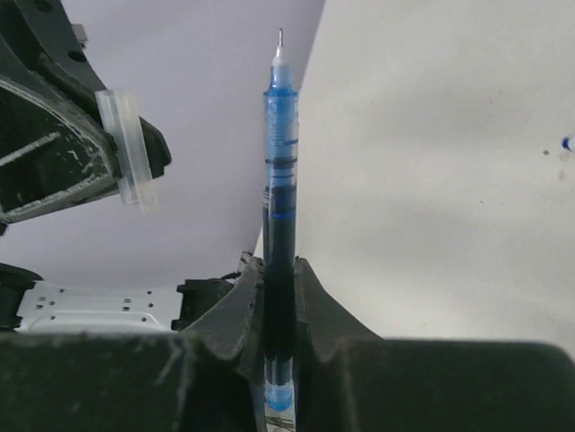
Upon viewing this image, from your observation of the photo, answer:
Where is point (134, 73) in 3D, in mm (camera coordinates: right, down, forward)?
(-279, -259, 709)

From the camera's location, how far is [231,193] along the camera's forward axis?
803mm

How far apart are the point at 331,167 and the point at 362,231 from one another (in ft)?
0.47

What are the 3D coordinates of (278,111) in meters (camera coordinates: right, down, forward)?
(-0.002, -0.026, 0.098)

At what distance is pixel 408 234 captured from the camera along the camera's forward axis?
1.171ft

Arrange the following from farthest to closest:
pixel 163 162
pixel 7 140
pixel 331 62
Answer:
1. pixel 331 62
2. pixel 7 140
3. pixel 163 162

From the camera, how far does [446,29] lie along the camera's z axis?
0.38 metres

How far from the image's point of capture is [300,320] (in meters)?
0.09

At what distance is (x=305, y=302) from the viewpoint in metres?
0.10

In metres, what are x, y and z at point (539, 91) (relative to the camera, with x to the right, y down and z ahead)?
(0.173, -0.085, 0.268)

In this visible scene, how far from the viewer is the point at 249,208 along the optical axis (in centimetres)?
82.0

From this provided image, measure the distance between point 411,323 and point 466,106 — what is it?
188 millimetres

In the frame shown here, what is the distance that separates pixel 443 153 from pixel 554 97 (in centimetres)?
9.7

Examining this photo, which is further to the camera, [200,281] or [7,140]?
[200,281]

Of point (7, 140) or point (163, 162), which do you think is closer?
point (163, 162)

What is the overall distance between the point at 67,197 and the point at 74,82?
0.05 meters

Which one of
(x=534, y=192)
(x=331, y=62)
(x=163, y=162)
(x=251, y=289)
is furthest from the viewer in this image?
(x=331, y=62)

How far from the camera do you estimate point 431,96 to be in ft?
1.24

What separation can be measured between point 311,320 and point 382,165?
1.181 feet

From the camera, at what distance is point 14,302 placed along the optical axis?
458 mm

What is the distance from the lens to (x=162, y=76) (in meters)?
0.73

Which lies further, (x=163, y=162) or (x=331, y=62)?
(x=331, y=62)

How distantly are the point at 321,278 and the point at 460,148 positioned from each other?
23.7cm
